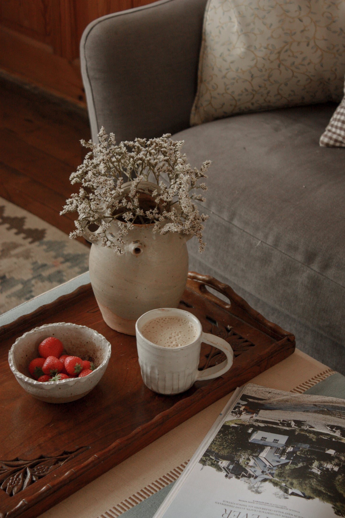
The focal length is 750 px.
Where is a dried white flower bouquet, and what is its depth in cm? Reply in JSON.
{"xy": [132, 195], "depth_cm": 97.1}
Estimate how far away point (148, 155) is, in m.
0.999
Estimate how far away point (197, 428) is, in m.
0.944
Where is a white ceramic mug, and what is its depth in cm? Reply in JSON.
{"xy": [177, 358], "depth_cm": 92.5}
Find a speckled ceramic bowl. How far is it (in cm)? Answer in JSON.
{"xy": [72, 347], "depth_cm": 99.3}
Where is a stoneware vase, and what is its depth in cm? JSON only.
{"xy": [138, 273], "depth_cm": 100.4}
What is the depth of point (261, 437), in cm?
90.1
